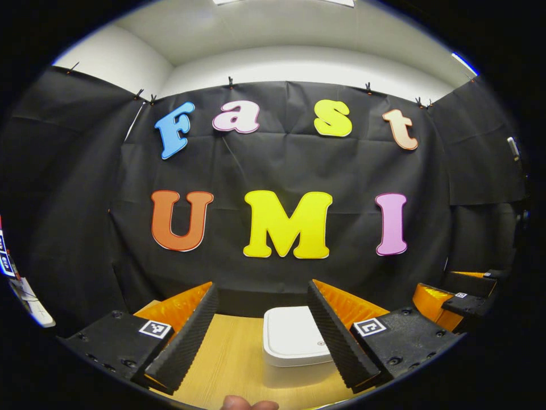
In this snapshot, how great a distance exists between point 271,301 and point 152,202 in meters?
0.73

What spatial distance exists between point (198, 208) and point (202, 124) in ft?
1.43

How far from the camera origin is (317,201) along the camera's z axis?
0.72 meters

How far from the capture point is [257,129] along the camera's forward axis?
28.76 inches

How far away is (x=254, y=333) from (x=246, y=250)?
1.326ft

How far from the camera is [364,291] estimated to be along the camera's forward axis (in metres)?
0.62

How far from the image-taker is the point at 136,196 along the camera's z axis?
2.215 ft

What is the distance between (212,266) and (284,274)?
0.30 meters

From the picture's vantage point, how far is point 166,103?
28.28 inches

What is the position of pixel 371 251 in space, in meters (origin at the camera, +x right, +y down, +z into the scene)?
(0.389, 0.205, 0.627)

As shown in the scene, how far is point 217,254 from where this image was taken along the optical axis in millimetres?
688

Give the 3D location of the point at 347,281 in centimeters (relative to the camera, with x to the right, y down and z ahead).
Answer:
(30.3, 34.6, 63.7)

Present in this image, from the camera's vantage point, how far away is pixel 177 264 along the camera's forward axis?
0.67m

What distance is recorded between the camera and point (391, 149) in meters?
0.65

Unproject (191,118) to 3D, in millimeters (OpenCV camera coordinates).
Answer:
(-385, -473, 718)

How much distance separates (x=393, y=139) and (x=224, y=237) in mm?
896

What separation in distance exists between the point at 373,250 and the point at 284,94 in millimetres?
883

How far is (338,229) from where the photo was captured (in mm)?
693
